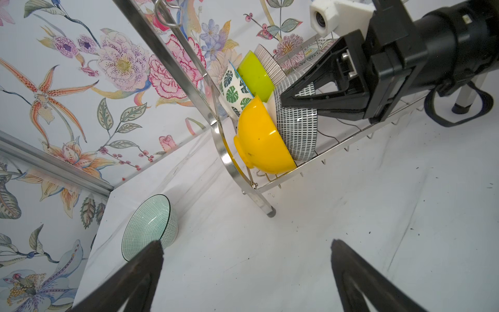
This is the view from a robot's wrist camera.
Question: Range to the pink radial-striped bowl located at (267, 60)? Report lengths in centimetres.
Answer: Depth: 28.1 centimetres.

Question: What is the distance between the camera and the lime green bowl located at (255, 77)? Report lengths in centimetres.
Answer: About 28.7 centimetres.

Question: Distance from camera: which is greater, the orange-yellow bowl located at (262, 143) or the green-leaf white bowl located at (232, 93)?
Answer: That's the green-leaf white bowl.

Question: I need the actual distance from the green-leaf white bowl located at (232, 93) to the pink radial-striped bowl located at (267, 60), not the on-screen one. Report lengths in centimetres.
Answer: My estimate is 7.4 centimetres.

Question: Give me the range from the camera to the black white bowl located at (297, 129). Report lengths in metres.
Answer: Roughly 0.195 metres.

